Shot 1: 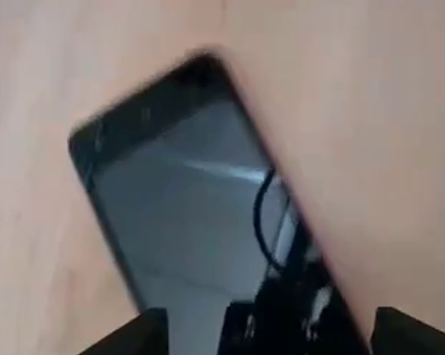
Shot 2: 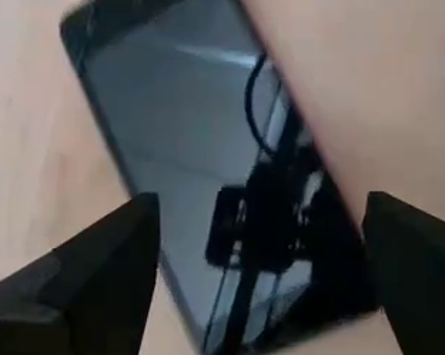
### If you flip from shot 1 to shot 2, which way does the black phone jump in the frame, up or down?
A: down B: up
B

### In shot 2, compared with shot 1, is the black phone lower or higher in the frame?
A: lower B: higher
B

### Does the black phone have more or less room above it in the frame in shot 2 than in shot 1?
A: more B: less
B

